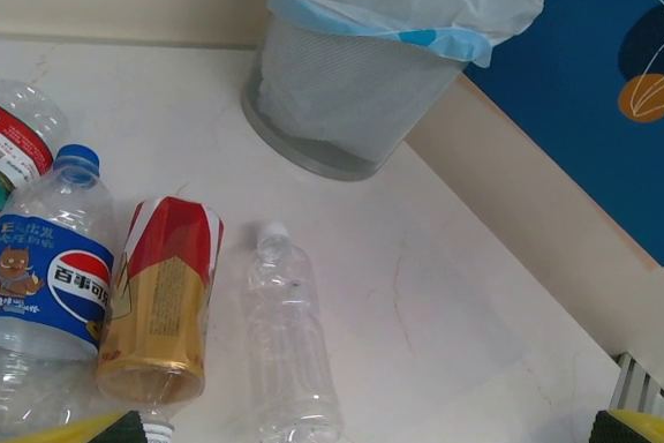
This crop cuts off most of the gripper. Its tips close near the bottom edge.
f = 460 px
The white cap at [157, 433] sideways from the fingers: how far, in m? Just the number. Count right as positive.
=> -0.116
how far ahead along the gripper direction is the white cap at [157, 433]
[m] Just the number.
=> 0.119
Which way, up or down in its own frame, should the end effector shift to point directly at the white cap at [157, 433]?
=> down
